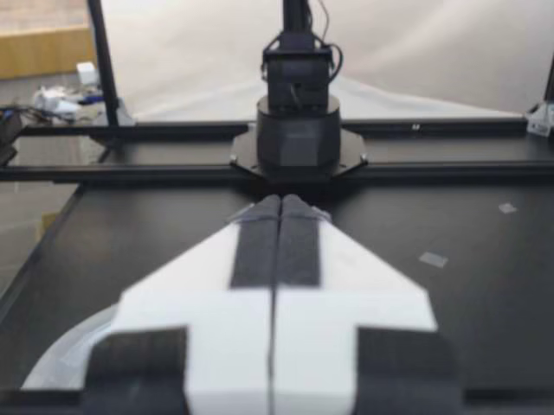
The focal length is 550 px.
Guess how far the spot at (110,202) is from the lens. Round it. -> Approximately 29 inches
Compute the depth of the spot at (216,98) in camera coordinates. Round it. -> Approximately 42 inches
What depth does the camera see the spot at (427,115) at? Round it. -> Approximately 40 inches
closer to camera: the spot at (240,29) or the spot at (423,243)? -> The spot at (423,243)
Depth of the spot at (364,107) from the viewer? Round it. -> Approximately 42 inches
distance from camera to the spot at (338,215)? Round it. -> Approximately 28 inches
How distant is the spot at (338,215) from the spot at (423,243)? Round it. -> Approximately 5 inches
